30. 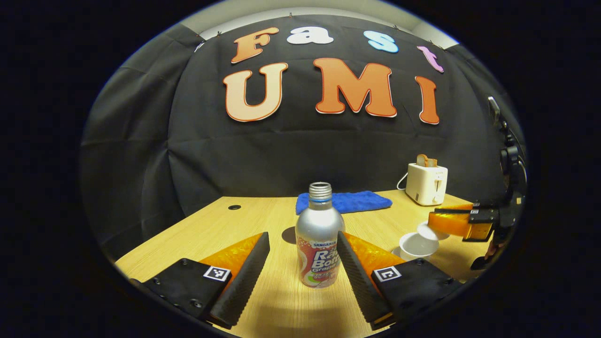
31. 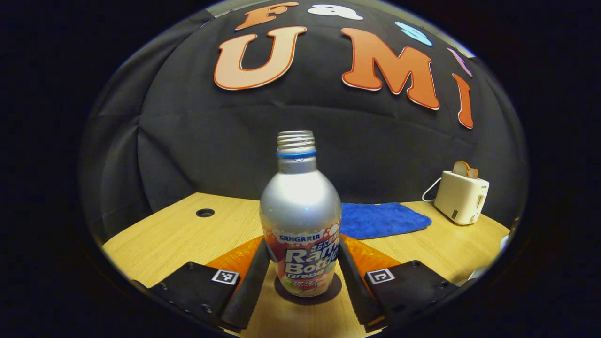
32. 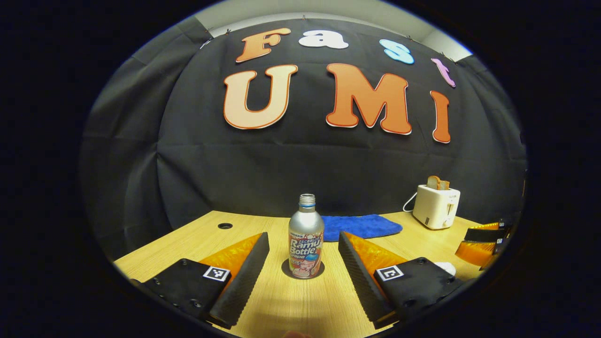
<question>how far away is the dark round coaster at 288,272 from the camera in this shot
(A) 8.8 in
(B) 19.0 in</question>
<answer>A</answer>
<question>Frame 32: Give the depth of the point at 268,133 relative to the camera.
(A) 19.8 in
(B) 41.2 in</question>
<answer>A</answer>
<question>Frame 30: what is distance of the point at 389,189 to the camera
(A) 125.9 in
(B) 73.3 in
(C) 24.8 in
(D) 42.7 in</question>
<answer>C</answer>
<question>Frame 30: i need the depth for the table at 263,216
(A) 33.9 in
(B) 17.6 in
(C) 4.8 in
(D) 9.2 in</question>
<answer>B</answer>
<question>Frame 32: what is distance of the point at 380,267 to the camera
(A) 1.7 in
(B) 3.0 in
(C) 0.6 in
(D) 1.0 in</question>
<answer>B</answer>
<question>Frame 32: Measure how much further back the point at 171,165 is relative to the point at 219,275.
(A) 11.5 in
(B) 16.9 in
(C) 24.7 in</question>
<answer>B</answer>
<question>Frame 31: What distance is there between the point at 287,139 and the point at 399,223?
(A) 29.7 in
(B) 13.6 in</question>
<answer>B</answer>
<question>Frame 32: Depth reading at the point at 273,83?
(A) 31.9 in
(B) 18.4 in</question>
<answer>B</answer>
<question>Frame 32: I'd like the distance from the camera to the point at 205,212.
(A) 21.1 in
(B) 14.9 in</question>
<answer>A</answer>
